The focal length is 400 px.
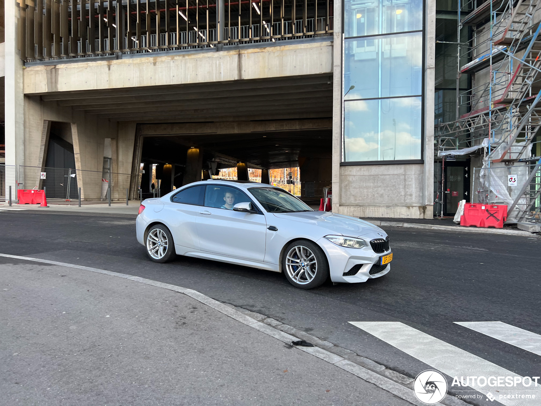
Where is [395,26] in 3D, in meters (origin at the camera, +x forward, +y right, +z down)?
(16.56, 5.17, -7.31)

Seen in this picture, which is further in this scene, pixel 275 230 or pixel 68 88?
pixel 68 88

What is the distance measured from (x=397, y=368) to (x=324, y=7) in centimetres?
2539

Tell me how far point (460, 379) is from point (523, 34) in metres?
16.4

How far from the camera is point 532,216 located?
13086 mm

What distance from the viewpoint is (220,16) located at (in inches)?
851

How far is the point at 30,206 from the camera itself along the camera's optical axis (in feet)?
65.7

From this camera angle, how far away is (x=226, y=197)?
20.5 feet

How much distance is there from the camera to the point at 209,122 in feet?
106

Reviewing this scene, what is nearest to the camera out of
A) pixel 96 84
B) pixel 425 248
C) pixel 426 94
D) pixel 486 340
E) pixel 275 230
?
pixel 486 340

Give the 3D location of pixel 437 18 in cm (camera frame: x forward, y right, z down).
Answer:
(1975, 823, -912)

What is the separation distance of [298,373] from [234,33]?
22.8 metres

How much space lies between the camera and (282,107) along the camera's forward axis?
2695cm

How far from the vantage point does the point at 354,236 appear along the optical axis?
16.7 ft

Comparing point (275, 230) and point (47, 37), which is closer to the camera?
point (275, 230)

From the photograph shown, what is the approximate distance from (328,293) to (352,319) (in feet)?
3.08

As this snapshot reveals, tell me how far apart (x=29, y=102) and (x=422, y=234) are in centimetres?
2415

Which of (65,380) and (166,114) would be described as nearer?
(65,380)

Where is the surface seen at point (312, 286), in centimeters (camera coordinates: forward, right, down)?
(517, 55, 108)

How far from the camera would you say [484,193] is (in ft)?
48.2

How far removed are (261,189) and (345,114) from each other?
11.8 metres

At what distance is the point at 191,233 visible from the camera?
20.7 feet

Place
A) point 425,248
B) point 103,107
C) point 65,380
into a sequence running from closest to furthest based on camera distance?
point 65,380 < point 425,248 < point 103,107
